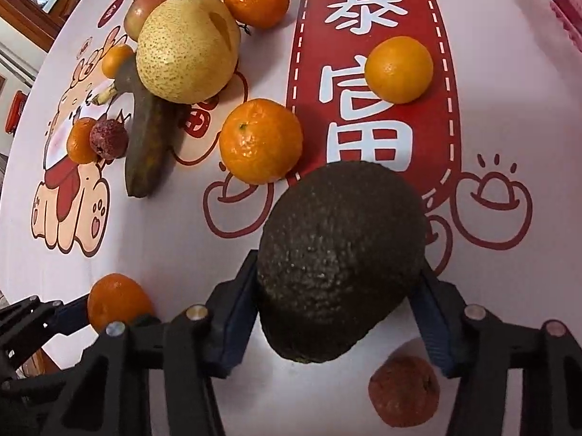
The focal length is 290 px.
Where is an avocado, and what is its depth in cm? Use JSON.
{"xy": [340, 256], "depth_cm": 8.0}
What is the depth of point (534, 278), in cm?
11.0
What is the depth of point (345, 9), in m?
0.175
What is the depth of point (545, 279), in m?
0.108
